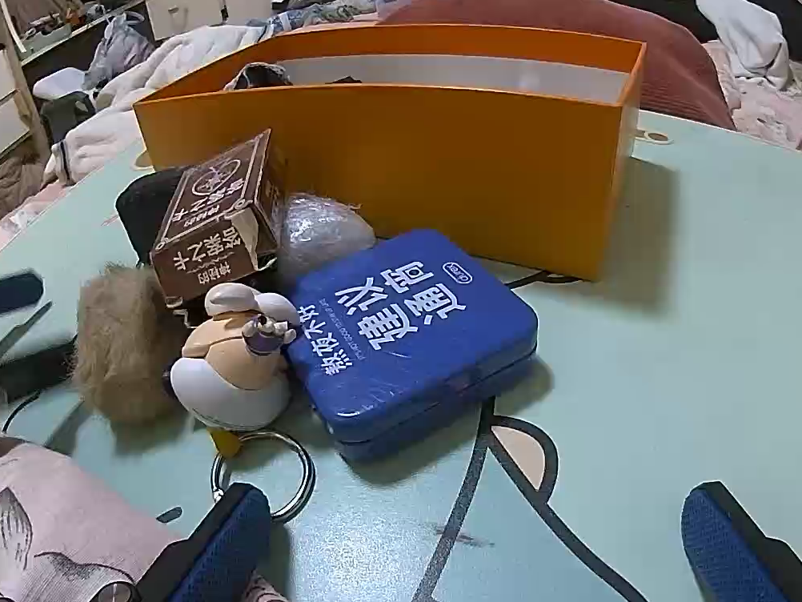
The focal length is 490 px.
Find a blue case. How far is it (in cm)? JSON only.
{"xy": [408, 336], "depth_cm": 12.8}
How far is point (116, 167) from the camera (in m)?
0.304
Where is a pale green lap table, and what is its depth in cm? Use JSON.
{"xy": [676, 308], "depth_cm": 16.3}
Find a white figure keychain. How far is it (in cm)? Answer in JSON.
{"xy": [232, 364], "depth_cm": 11.7}
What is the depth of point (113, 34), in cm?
108.8
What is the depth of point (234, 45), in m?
0.777
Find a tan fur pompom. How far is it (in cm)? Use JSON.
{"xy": [124, 344], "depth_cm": 11.9}
